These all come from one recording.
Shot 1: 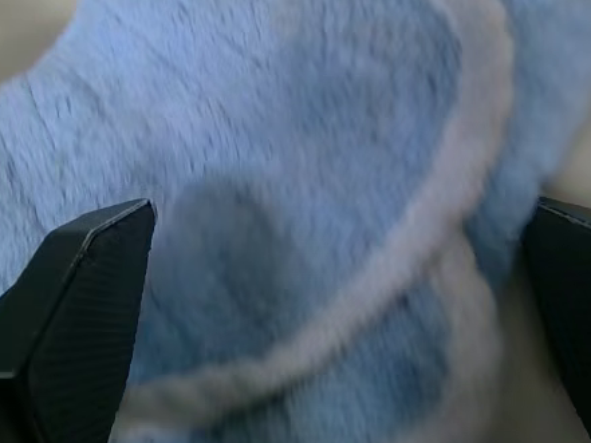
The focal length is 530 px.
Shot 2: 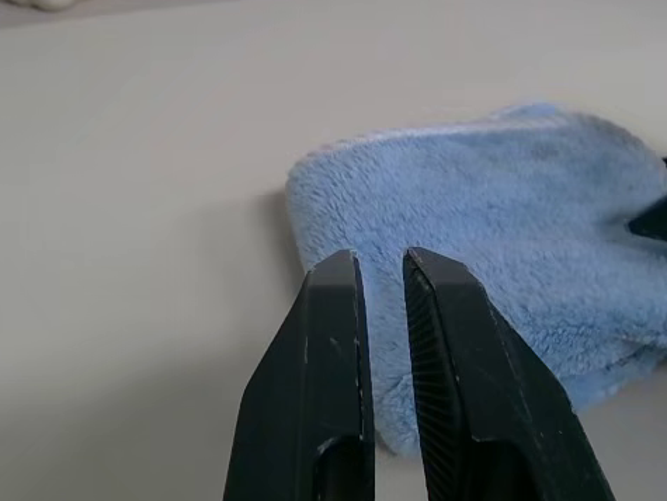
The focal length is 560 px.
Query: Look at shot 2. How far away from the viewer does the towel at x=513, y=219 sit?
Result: The towel at x=513, y=219 sits about 20.1 cm away.
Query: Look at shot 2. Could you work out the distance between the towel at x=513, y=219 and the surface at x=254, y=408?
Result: Somewhere around 15.8 cm.
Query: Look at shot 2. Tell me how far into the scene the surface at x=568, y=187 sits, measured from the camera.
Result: Looks like 21.5 cm.
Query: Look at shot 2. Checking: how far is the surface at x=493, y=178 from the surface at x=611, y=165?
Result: ~5.2 cm
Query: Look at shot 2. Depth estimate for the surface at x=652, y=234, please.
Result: 19.3 cm from the camera.
